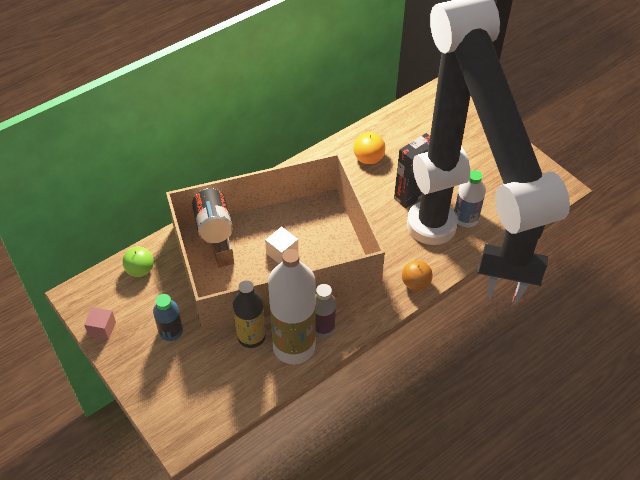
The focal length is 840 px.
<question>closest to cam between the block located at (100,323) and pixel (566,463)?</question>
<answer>The block located at (100,323)</answer>
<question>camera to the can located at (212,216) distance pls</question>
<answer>1.77 m</answer>
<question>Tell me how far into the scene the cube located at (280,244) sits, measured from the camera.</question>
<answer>1.84 m</answer>
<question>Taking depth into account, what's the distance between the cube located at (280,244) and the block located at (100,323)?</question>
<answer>0.41 m</answer>
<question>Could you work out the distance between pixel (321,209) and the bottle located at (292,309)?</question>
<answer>0.46 m</answer>
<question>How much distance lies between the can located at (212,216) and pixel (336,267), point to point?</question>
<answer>0.28 m</answer>
